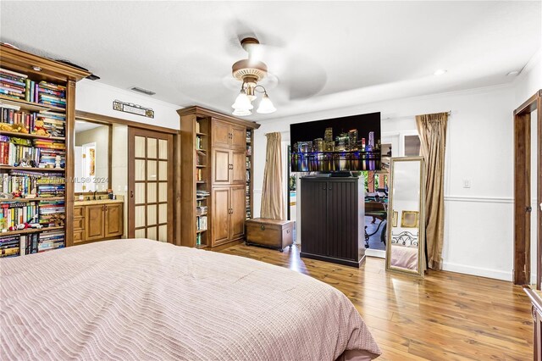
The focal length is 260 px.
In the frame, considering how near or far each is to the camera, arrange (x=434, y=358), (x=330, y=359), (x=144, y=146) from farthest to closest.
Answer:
(x=144, y=146) → (x=434, y=358) → (x=330, y=359)

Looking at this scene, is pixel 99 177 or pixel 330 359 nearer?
pixel 330 359

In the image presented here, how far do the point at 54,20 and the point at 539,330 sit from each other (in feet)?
11.1

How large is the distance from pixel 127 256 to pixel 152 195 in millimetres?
2502

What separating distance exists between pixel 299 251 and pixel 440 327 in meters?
2.43

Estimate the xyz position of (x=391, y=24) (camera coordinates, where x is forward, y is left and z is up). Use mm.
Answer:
(1934, -893, 1156)

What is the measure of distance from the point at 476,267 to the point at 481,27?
2804 millimetres

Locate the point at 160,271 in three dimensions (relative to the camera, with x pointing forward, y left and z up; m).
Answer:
(1.40, 0.59, -0.49)

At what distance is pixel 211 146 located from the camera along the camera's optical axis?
4.25 m

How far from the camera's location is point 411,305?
2482 mm

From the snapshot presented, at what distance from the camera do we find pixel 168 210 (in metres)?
4.17

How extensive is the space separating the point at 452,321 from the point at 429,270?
1.38m

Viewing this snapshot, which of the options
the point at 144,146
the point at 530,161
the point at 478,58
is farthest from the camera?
the point at 144,146

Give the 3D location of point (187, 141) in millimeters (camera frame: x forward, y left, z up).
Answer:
(4148, 1325, 612)

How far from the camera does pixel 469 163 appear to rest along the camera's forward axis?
3.36 metres

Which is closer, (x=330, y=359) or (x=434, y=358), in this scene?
(x=330, y=359)

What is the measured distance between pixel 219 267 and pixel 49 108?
243 centimetres

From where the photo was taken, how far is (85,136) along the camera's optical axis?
4.86 m

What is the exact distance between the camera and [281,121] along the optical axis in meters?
4.86

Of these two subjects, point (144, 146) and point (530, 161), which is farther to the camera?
point (144, 146)

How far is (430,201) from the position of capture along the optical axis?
11.5 feet

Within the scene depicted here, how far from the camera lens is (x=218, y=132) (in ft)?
14.4

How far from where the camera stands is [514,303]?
2.54 meters
